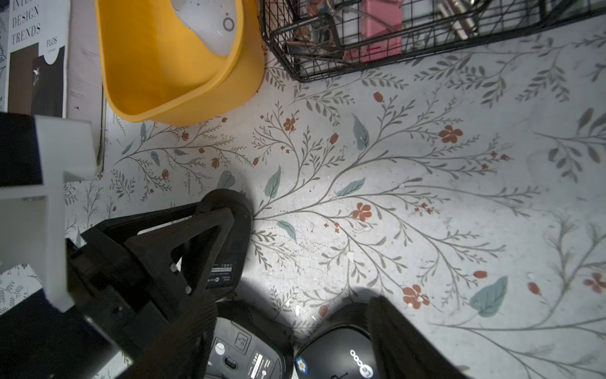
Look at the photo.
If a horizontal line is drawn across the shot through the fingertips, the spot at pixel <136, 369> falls below it.
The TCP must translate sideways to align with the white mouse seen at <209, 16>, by 8.4 centimetres left.
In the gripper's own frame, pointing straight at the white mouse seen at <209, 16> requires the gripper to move up.
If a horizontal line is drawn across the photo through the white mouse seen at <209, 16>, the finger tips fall below it.
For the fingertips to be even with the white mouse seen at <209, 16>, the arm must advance 19.1 centimetres.
